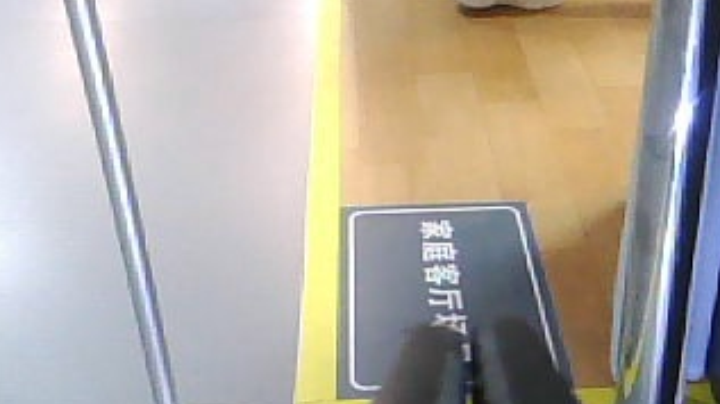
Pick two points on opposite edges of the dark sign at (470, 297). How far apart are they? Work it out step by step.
Real size: about 29.6 cm
Endpoints: (344, 302), (550, 295)
Apparent size = sqrt((550 - 344)^2 + (302 - 295)^2) = 206 px
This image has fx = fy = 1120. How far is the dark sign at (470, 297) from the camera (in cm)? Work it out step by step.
Depth = focal length * real size / apparent size = 1120 * 29.6 / 206 = 160.9 cm
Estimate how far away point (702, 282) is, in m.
1.325
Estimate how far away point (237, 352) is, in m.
1.491
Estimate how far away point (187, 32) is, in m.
2.389
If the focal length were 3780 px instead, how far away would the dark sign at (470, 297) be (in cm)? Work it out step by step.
Depth = focal length * real size / apparent size = 3780 * 29.6 / 206 = 543.1 cm
